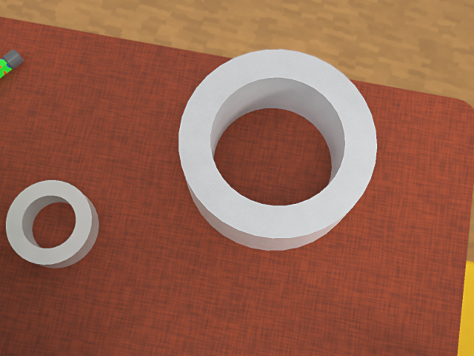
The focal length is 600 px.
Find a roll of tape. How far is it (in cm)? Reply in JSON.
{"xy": [298, 95], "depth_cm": 36.4}
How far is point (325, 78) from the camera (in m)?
0.345
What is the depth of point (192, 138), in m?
0.336
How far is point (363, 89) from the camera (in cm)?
39.6
